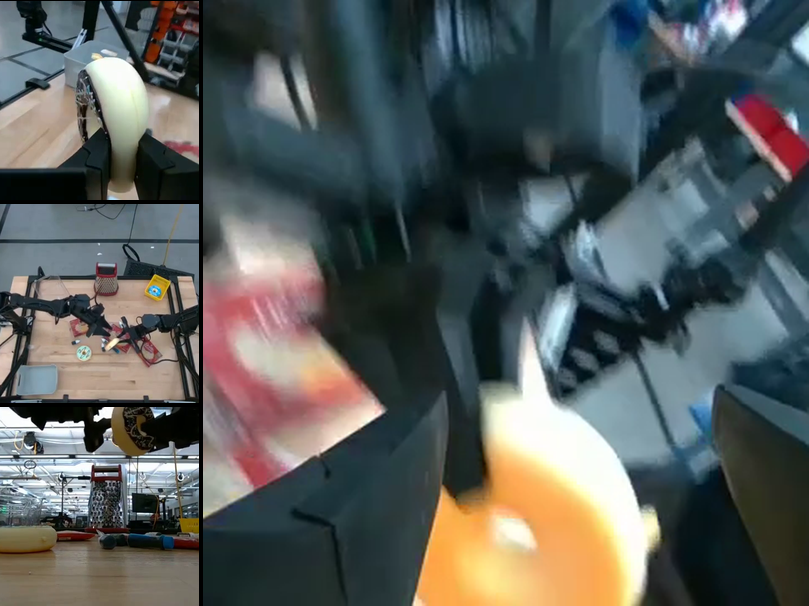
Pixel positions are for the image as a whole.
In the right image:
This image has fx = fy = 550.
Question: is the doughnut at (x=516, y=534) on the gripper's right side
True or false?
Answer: false

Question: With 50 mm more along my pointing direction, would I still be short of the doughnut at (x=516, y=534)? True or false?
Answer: false

